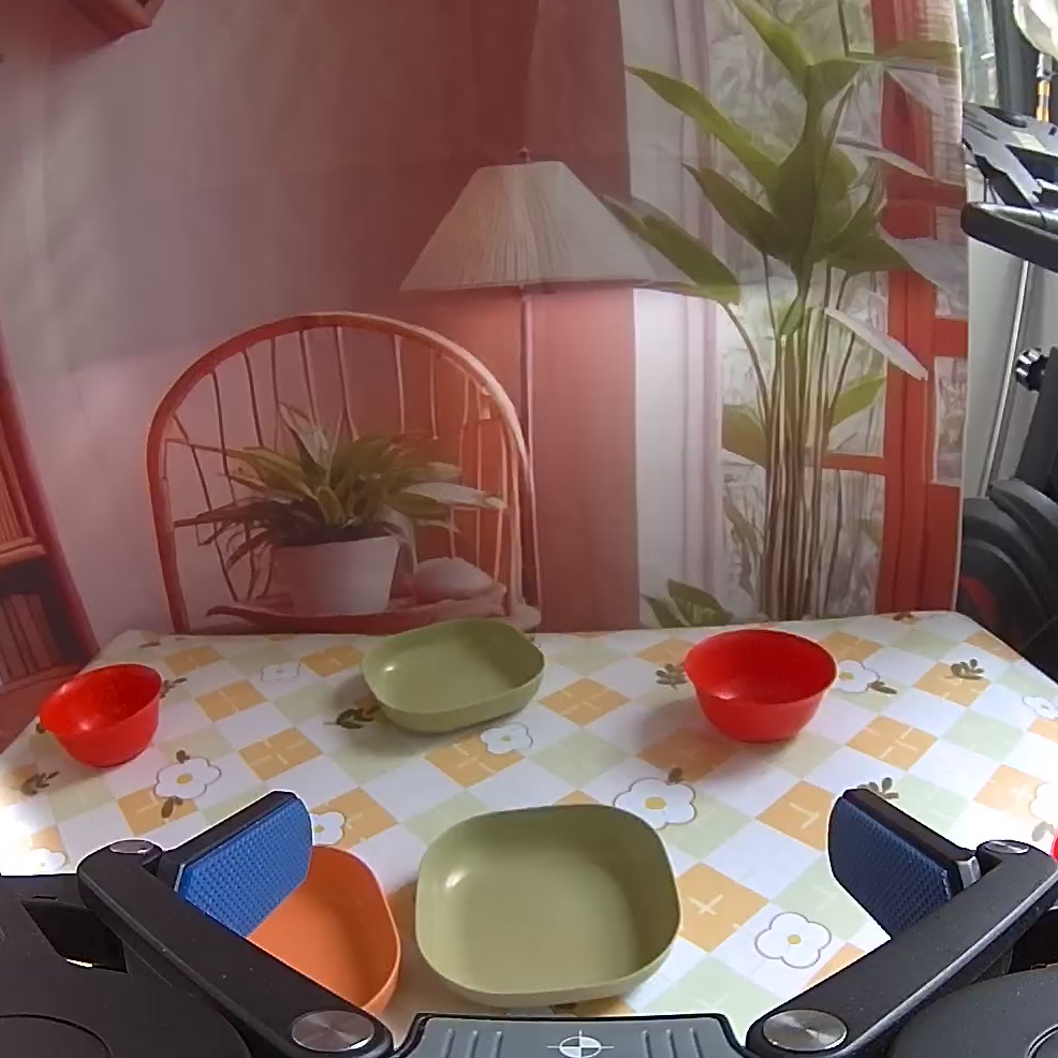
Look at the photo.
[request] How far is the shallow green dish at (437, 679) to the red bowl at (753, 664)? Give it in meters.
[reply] That's roughly 0.274 m.
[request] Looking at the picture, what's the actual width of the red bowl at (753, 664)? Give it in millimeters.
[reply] My estimate is 109 mm.
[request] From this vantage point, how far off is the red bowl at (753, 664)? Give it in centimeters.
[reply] 64.7 cm from the camera.
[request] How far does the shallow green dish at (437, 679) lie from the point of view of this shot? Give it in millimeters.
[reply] Close to 704 mm.
